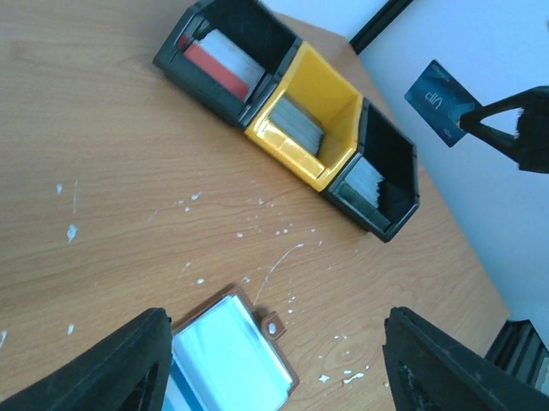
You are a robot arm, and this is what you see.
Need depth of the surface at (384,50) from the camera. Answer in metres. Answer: 0.805
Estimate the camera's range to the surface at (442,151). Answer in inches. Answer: 28.8
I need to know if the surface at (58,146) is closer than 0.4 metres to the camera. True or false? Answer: true
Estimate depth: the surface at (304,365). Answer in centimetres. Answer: 31.9
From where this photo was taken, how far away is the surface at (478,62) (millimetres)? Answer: 670
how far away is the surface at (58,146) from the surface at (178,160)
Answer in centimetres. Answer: 10.6
